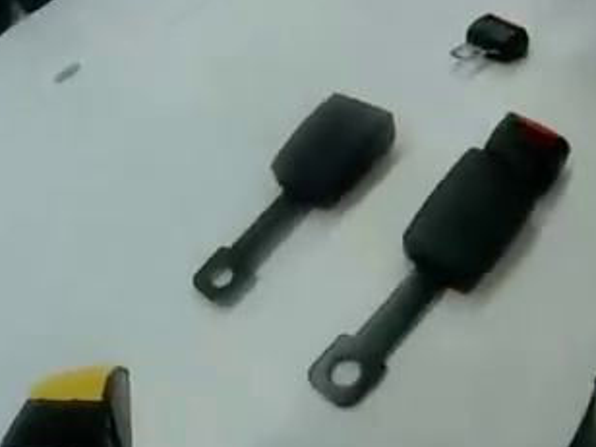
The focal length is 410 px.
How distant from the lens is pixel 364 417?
0.167 meters

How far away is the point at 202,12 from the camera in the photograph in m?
0.434

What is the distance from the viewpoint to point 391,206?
9.30 inches

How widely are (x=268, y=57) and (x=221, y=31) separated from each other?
0.283ft

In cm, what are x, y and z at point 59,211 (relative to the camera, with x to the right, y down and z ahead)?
(-17.5, -0.3, 26.3)

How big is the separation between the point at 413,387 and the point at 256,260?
10.5 cm

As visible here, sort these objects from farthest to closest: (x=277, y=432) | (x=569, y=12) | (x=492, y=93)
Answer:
1. (x=569, y=12)
2. (x=492, y=93)
3. (x=277, y=432)

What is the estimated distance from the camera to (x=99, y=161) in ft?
0.948

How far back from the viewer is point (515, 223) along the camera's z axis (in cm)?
19.4

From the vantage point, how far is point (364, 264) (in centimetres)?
21.6

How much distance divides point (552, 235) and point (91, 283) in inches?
10.71

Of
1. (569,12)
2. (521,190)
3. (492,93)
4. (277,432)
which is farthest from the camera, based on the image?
(569,12)

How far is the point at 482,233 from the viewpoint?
0.191m

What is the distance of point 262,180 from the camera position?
260 millimetres

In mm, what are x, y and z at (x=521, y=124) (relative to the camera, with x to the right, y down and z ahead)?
(139, -60, 224)

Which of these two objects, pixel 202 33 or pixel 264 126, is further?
pixel 202 33

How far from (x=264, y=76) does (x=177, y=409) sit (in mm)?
265

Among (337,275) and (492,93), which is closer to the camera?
(337,275)

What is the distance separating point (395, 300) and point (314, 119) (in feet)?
0.398

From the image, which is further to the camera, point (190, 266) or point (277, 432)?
point (190, 266)

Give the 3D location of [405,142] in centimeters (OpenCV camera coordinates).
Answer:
(7.2, -5.4, 26.6)

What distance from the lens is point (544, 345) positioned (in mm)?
171
